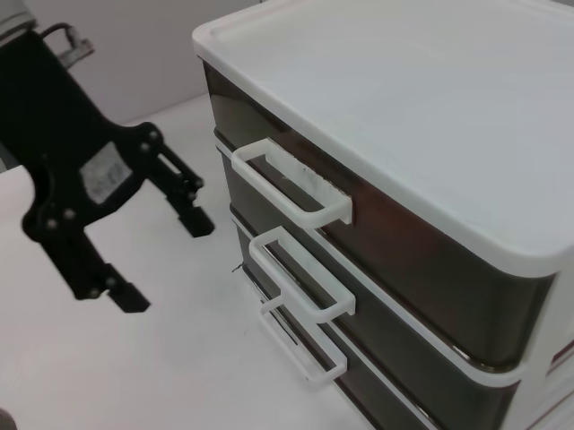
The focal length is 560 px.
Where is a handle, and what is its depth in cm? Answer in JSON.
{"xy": [337, 203], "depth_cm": 35.3}
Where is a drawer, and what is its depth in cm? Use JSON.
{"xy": [481, 308], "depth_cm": 28.7}
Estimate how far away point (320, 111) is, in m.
0.354
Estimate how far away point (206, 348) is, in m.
0.568
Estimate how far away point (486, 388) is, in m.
0.316
